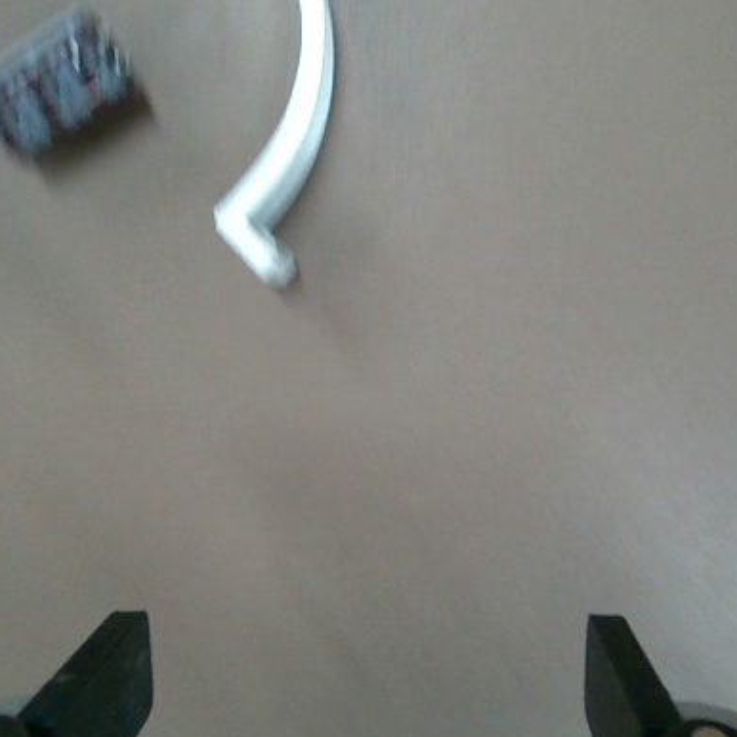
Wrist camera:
from the fingertips, is the white curved plastic clamp at (262, 195) under 0.08 m away
No.

